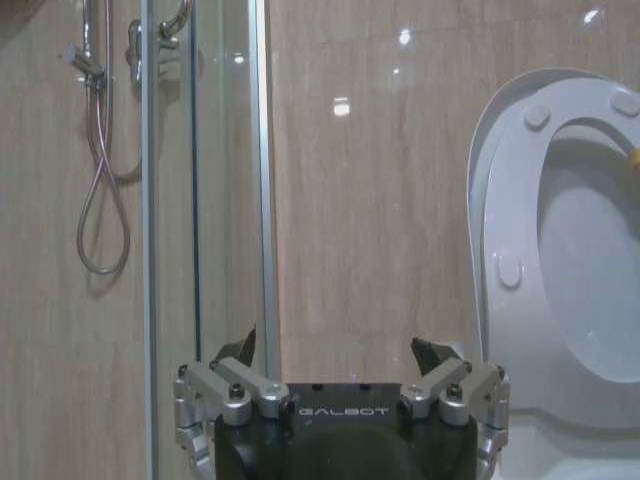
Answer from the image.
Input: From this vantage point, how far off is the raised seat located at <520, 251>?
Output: 47.7 centimetres from the camera.
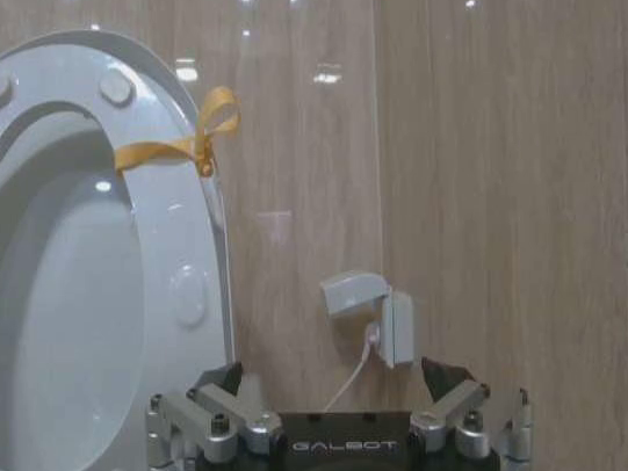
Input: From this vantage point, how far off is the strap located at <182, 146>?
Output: 42.6 centimetres from the camera.
